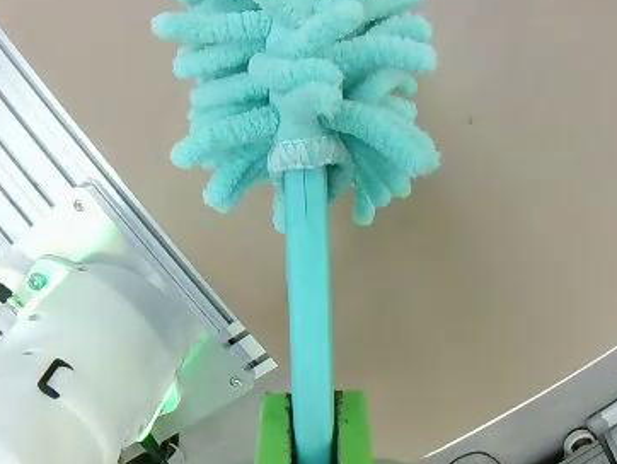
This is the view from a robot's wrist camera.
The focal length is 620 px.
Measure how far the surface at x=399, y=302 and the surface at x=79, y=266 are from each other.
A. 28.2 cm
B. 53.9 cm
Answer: A
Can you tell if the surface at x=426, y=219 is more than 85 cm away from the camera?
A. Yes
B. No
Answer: B
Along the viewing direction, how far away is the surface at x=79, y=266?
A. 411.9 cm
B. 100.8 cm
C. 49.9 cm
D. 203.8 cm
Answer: C
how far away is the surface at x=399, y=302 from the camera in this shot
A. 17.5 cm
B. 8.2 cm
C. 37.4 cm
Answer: C
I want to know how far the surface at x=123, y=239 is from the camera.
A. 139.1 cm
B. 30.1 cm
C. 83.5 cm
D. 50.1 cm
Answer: D
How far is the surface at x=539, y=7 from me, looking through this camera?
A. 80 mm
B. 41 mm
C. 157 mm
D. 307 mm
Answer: D
